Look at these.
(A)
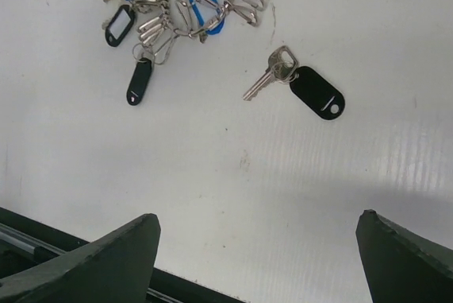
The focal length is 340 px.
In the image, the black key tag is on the right.
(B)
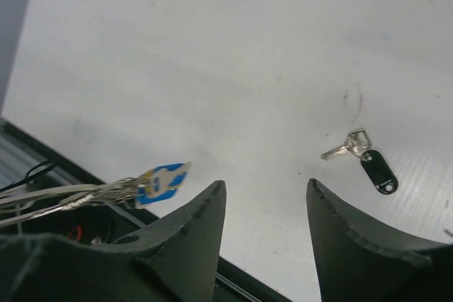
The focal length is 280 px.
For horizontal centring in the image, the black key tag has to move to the left.
